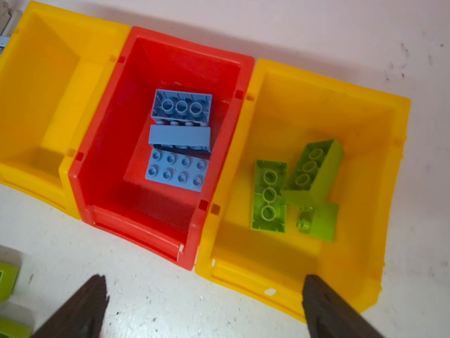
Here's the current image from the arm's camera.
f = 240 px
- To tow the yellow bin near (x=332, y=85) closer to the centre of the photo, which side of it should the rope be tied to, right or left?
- left
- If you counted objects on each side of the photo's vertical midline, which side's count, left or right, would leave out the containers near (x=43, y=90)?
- right
